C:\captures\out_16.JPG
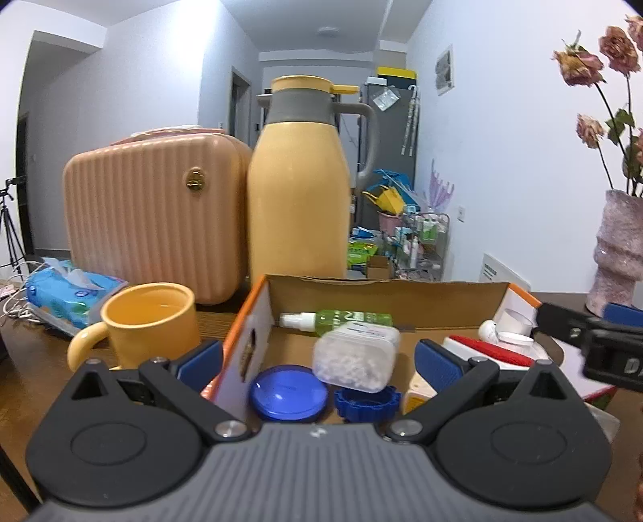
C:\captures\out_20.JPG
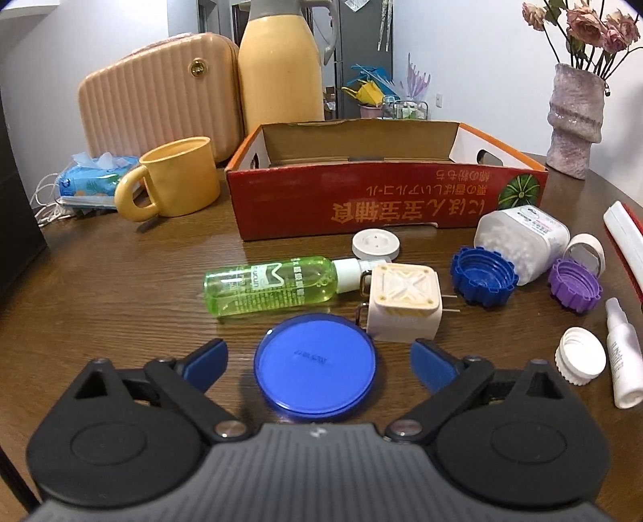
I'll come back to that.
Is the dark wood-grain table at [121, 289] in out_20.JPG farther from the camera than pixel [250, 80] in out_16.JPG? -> No
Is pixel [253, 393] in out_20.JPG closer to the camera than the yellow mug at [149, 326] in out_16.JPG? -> Yes
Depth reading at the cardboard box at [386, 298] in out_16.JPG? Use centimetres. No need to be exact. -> 35 cm
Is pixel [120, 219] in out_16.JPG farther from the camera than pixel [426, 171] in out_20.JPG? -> Yes
